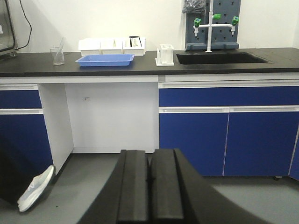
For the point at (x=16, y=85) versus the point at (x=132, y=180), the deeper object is the point at (x=16, y=85).
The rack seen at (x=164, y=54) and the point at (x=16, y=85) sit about 2.8 ft from each other.
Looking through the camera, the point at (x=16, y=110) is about 4.4 ft away.
